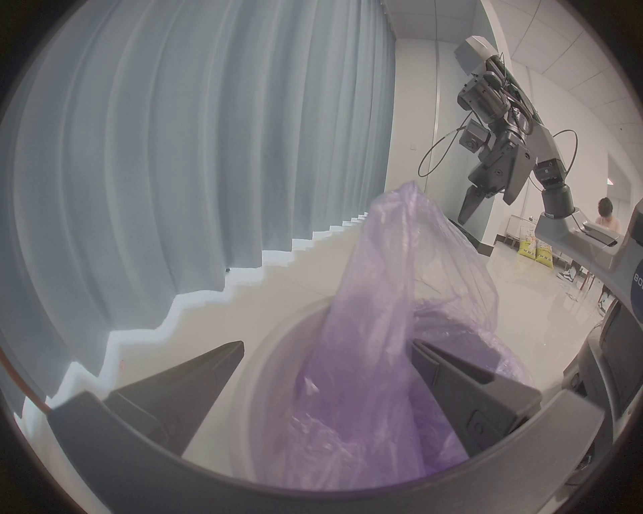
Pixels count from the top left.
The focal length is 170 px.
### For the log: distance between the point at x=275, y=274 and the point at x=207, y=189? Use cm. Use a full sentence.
The point at x=207, y=189 lies at a distance from the point at x=275, y=274 of about 39 cm.

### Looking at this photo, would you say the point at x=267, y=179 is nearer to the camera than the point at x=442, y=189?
yep

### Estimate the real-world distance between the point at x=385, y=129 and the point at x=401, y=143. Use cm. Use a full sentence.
The direct distance between the point at x=385, y=129 and the point at x=401, y=143 works out to 44 cm.

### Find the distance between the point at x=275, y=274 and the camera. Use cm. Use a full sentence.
The camera sees the point at x=275, y=274 at a depth of 65 cm.

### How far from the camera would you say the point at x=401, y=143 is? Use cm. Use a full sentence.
The distance from the camera to the point at x=401, y=143 is 201 cm.

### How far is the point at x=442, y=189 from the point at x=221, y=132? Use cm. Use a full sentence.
The distance separating the point at x=442, y=189 and the point at x=221, y=132 is roughly 267 cm.

